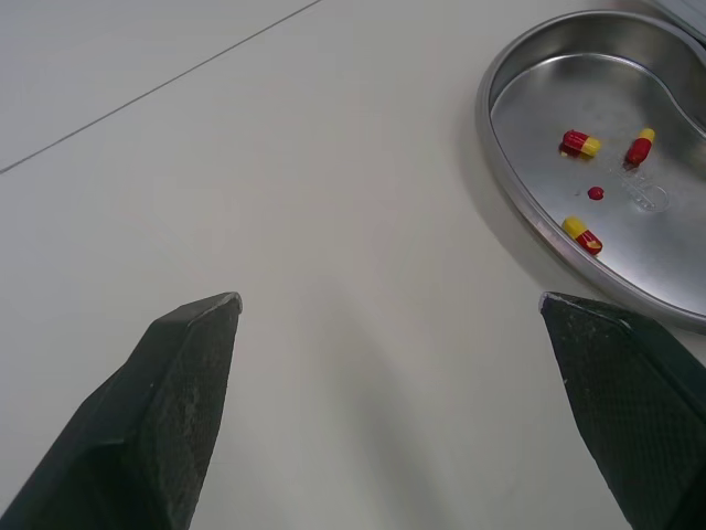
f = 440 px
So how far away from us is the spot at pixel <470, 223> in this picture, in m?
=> 0.206 m.
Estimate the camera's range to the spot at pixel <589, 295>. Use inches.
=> 7.2 in.
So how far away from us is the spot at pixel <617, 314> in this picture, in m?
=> 0.078 m.
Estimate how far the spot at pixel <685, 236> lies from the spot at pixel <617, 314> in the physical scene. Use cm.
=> 15.3 cm.
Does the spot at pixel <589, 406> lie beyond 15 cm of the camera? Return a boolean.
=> False
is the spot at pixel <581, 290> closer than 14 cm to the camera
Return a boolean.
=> False
